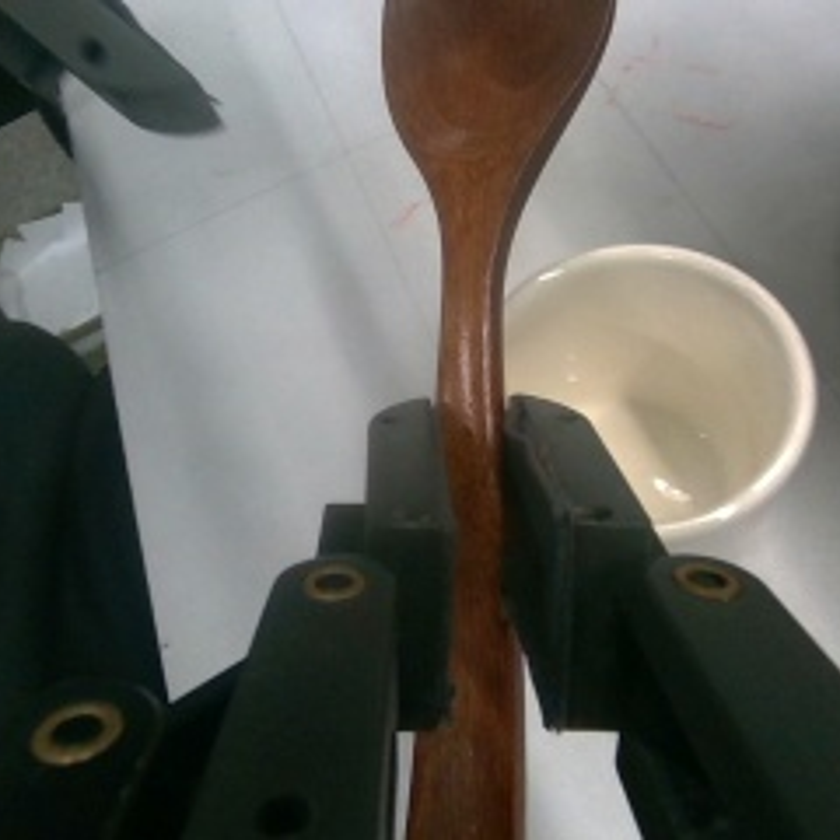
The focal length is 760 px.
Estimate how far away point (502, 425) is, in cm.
9.8
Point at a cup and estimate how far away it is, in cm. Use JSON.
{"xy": [670, 390], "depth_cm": 19.3}
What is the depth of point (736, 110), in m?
0.248
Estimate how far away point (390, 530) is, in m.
0.075
